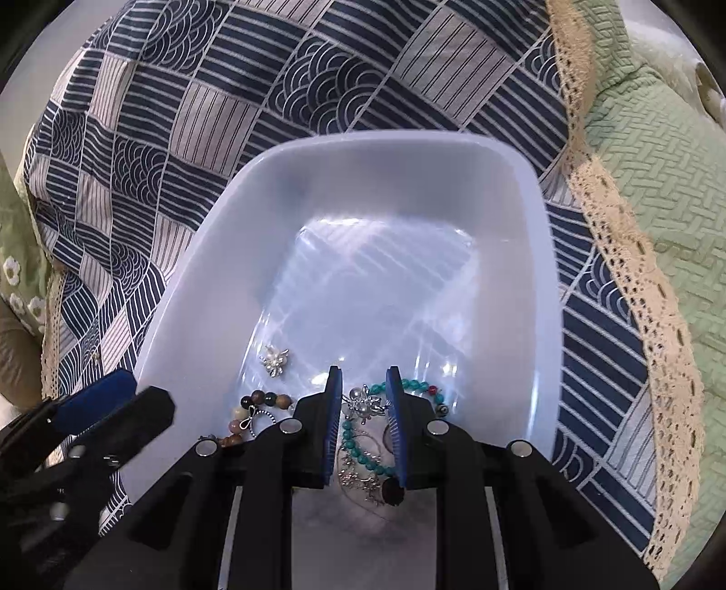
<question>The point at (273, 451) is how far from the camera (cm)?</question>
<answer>6.6 cm</answer>
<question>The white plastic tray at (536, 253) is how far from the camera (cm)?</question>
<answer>10.5 cm</answer>
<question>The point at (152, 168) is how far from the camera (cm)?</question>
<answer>19.5 cm</answer>
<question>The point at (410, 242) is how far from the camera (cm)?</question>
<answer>20.4 cm</answer>
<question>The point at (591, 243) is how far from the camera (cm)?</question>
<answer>14.1 cm</answer>
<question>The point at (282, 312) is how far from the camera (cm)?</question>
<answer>20.3 cm</answer>
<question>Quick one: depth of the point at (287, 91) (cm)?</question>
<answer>16.1 cm</answer>
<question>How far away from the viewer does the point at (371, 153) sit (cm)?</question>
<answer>18.0 cm</answer>
